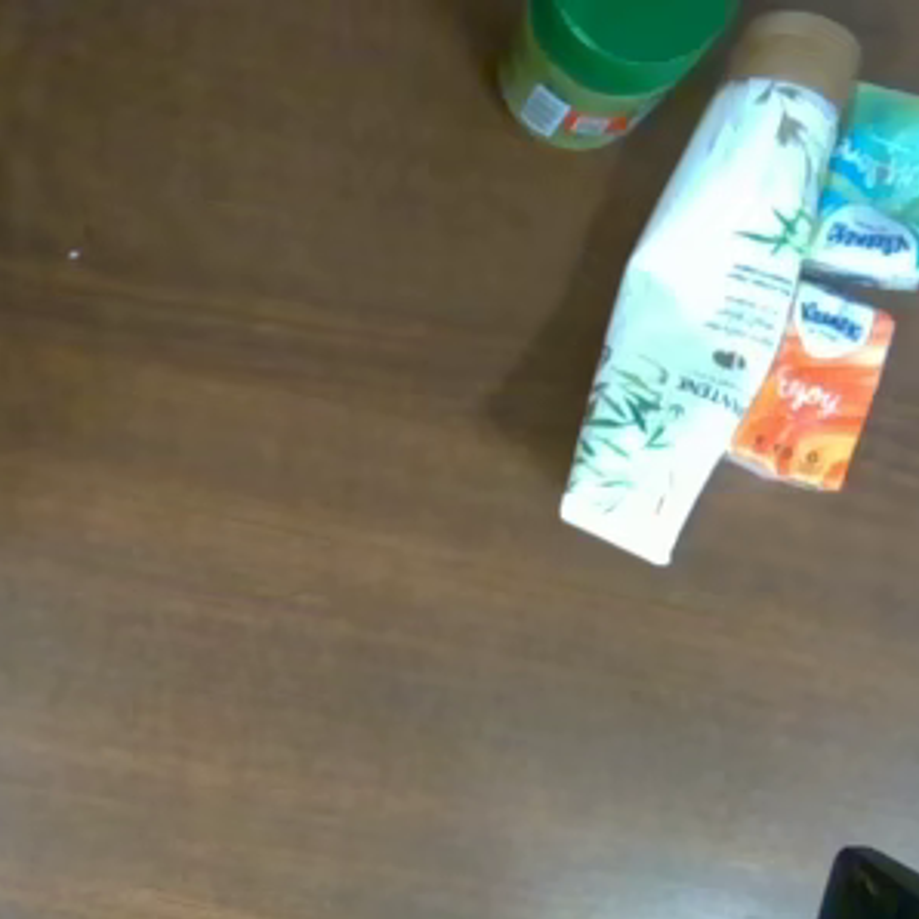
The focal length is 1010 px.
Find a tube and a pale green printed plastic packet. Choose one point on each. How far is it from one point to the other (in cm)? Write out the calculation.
Tube: at (717, 257), depth ≈ 37.8 cm
Pale green printed plastic packet: at (908, 134), depth ≈ 38.9 cm
Gap in the image plane ≈ 9.6 cm
Depth gap = 38.9 − 37.8 = 1.1 cm
Distance = √(gap in the image plane² + depth gap²) = √(9.6² + 1.1²) = 9.7 cm
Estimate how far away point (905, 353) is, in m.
0.428
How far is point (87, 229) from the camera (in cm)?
41.2
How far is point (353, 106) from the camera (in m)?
0.414
